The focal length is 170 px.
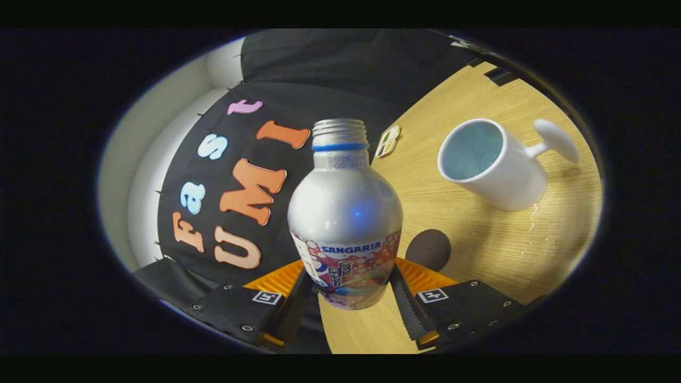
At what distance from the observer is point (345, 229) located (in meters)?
0.072

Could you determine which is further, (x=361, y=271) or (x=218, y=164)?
(x=218, y=164)

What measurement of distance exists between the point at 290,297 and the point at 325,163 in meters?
0.085

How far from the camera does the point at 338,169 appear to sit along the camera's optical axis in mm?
80

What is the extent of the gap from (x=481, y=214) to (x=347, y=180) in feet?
0.486

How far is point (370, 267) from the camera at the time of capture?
8.3cm

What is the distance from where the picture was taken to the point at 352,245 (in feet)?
0.243

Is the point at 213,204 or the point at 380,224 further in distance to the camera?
the point at 213,204

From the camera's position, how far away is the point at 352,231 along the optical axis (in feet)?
0.238

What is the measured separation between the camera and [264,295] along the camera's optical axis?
0.065 m

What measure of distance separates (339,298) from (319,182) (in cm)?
9.2

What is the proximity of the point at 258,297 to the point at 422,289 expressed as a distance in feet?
0.286

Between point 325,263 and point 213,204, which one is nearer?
point 325,263

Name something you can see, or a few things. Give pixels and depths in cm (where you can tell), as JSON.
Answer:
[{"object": "wooden table", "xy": [478, 239]}, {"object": "dark round coaster", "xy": [429, 249]}, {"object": "silver aluminium bottle", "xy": [345, 213], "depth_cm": 7.3}, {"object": "white cup", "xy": [495, 165]}]

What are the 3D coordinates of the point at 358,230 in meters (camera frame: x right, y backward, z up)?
(0.006, -0.073, -0.018)

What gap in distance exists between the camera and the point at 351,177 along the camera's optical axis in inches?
3.08

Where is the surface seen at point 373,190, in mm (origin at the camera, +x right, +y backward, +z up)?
(13, -79, 2)

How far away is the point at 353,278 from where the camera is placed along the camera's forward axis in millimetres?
85
